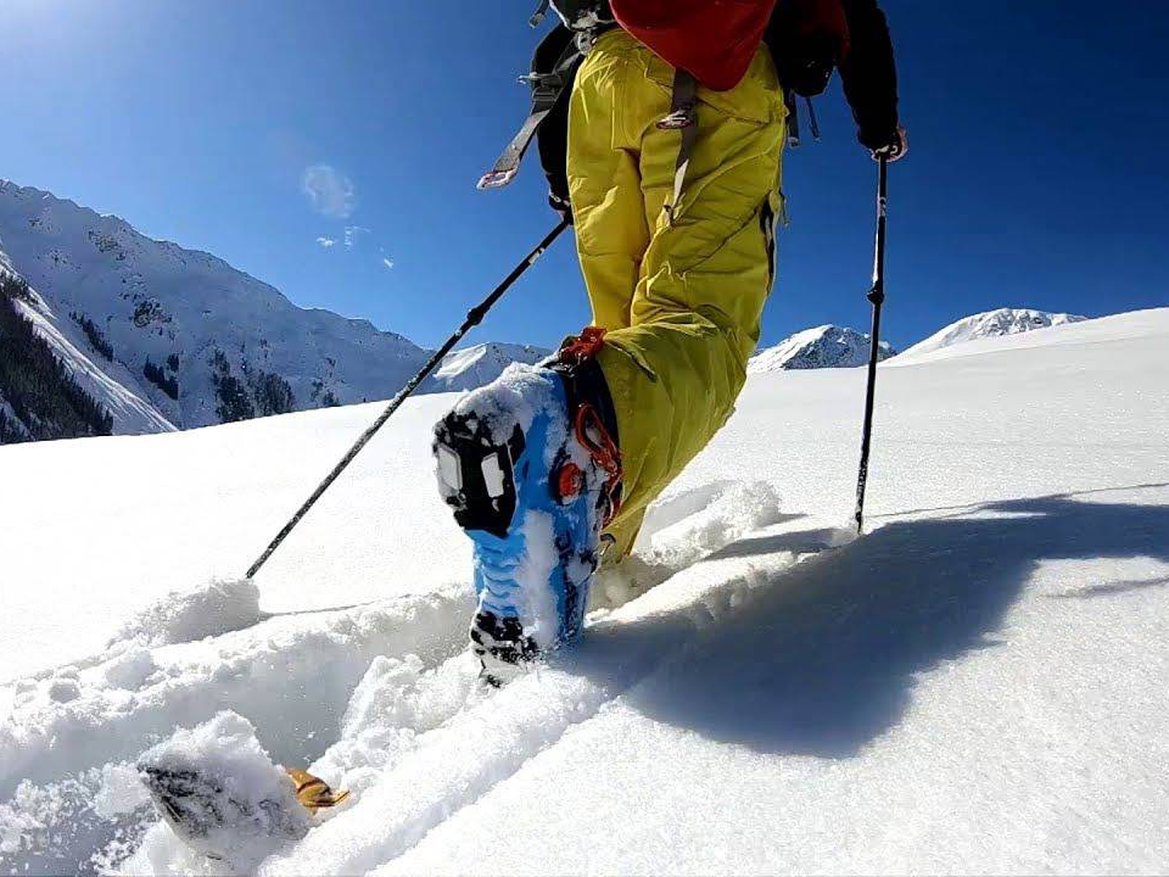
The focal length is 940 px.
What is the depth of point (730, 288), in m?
1.387
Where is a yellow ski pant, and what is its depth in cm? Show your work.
Position in the image: (672, 255)
Endpoints: (621, 554), (672, 72)
Apparent size = √((672 - 621)² + (554 - 72)²) = 485 px
True size ≈ 73.4 cm
Distance = focal length × true size / apparent size = 940 × 73.4 / 485 = 142.3 cm
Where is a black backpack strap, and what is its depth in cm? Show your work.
Position in the image: (538, 110)
Endpoints: (493, 188), (576, 38)
Apparent size = √((576 - 493)² + (188 - 38)²) = 171 px
True size ≈ 32.7 cm
Distance = focal length × true size / apparent size = 940 × 32.7 / 171 = 179.8 cm
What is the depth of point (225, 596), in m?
1.402
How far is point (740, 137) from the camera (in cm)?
144.6
